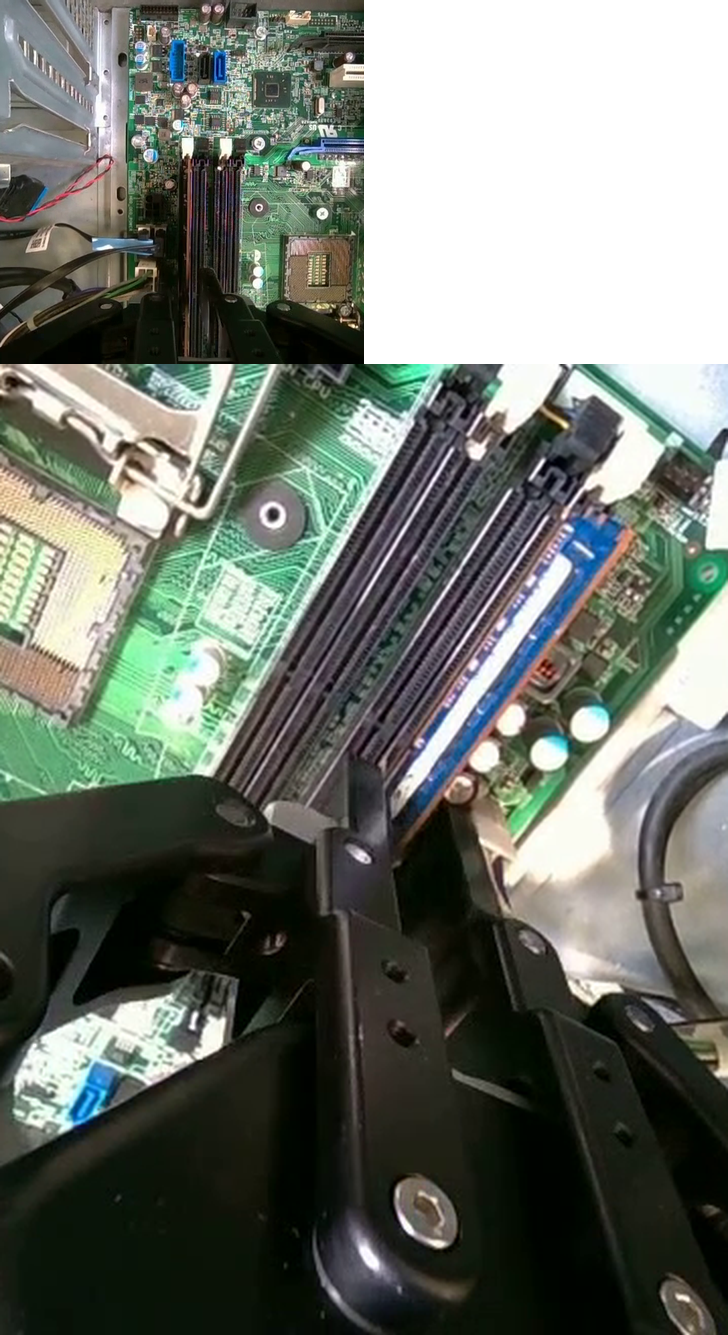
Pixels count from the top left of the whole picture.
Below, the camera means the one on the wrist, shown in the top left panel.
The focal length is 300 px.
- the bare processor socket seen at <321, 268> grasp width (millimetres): 42
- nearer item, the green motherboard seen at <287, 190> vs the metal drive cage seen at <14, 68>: metal drive cage
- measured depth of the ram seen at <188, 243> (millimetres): 173
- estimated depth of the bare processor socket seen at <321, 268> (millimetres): 187
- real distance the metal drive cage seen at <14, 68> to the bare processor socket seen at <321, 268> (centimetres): 19.4
